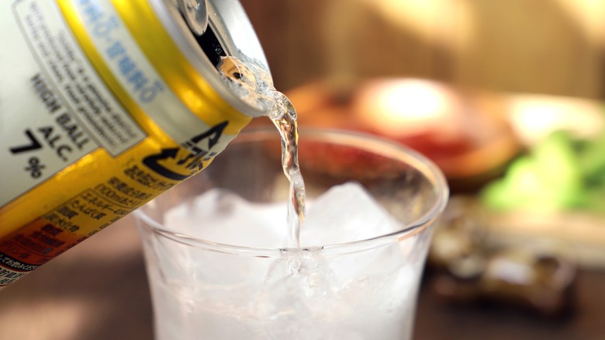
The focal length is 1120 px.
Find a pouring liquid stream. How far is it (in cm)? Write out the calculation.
Pixel: (282, 120)
Endpoints: (247, 60), (299, 244)
Apparent span = √((299 - 247)² + (244 - 60)²) = 191 px
Physical span ≈ 5.0 cm
Distance from the camera = focal length × physical span / apparent span = 1120 × 5.0 / 191 = 29.3 cm
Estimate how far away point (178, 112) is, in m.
0.259
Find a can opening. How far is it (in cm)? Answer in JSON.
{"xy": [211, 46], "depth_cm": 28.1}
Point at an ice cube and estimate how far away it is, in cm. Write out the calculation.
Pixel: (229, 220)
Endpoints: (166, 213), (285, 227)
Apparent span = √((285 - 166)² + (227 - 213)²) = 120 px
Physical span ≈ 3.6 cm
Distance from the camera = focal length × physical span / apparent span = 1120 × 3.6 / 120 = 33.6 cm
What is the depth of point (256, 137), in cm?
35.7
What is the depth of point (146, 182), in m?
0.271
